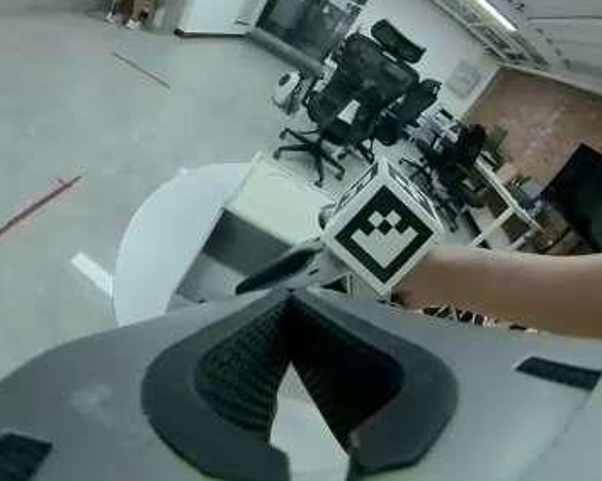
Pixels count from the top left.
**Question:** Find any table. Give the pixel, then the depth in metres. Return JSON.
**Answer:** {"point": [150, 242], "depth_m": 0.29}

